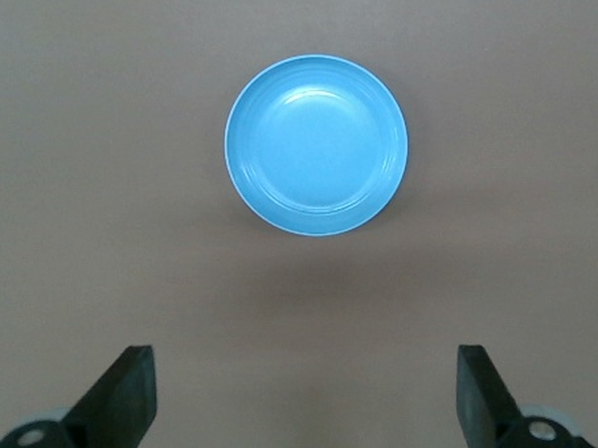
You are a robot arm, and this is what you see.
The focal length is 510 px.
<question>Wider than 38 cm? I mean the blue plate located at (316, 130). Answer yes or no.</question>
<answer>no</answer>
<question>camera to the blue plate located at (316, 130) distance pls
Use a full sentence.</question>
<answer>The blue plate located at (316, 130) sits 56.9 cm from the camera.</answer>
